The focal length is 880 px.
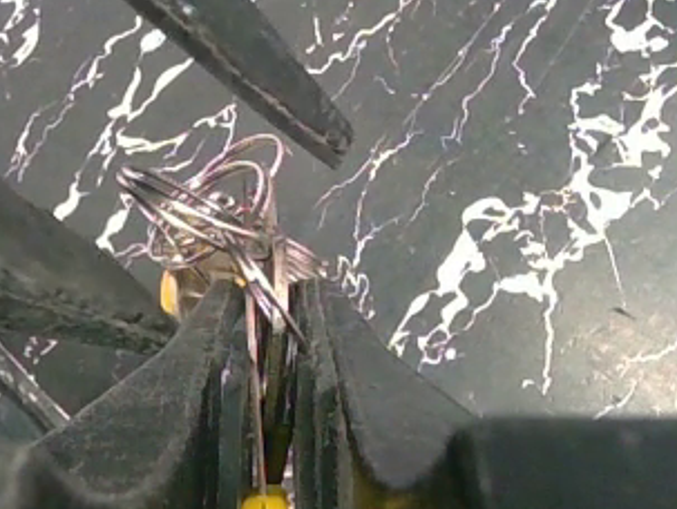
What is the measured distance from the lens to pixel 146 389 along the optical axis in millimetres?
96

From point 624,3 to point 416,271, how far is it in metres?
0.163

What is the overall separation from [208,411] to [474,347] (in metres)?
0.314

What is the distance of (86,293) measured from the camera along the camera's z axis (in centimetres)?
11.4

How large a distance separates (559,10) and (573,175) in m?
0.086

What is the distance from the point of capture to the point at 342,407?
0.302 feet

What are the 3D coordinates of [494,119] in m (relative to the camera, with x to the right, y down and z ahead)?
(0.075, -0.065, 0.422)

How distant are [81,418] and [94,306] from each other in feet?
0.095

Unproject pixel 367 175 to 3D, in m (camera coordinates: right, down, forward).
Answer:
(0.014, -0.040, 0.432)

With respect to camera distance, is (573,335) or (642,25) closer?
(573,335)

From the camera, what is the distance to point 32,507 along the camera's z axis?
0.035m

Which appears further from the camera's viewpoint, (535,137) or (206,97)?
(206,97)

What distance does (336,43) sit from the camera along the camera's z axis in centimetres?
45.6

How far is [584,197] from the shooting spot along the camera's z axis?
0.401 m

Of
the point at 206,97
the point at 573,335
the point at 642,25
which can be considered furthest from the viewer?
the point at 206,97

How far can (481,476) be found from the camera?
0.041 metres

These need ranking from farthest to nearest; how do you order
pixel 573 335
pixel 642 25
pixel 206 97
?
pixel 206 97
pixel 642 25
pixel 573 335

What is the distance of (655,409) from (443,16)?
212 millimetres

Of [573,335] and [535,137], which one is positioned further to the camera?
[535,137]

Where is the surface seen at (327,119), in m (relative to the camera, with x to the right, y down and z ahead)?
(-0.002, -0.018, 0.116)

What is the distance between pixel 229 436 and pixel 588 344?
0.316 metres

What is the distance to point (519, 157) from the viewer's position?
1.357 feet

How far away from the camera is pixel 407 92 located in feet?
1.437
